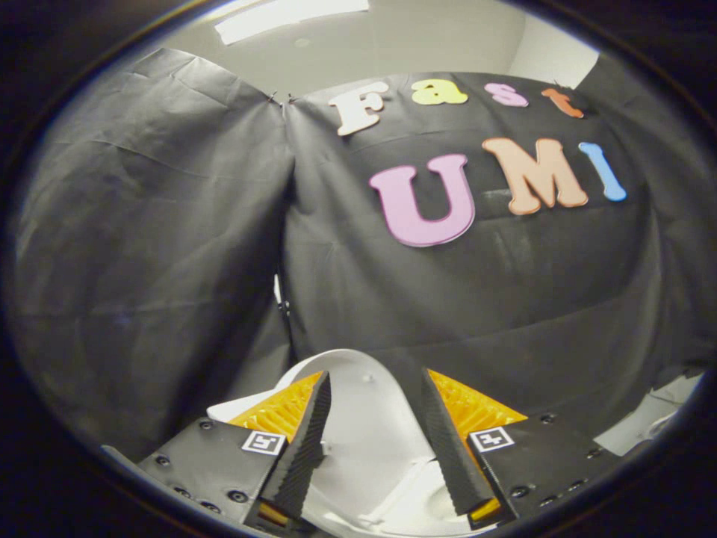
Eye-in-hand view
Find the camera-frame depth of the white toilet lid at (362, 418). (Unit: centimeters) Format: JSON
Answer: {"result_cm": 34.7}
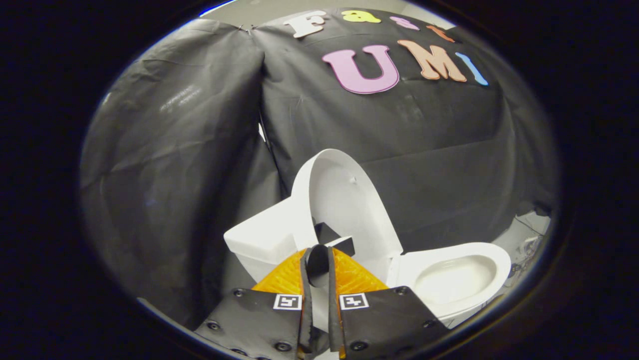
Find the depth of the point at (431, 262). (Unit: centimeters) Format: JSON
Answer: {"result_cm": 32.8}
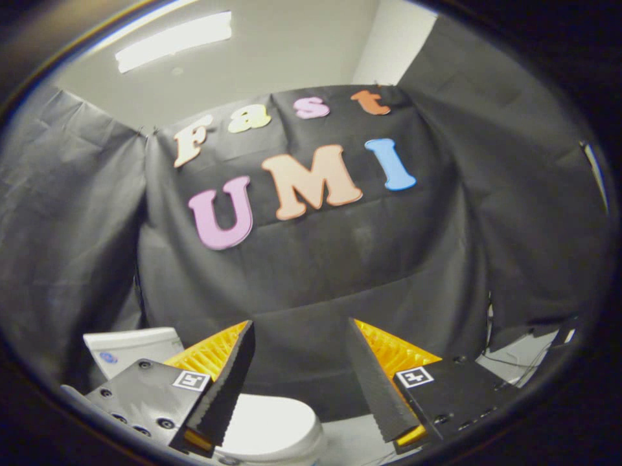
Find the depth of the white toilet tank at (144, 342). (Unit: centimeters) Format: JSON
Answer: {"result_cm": 36.4}
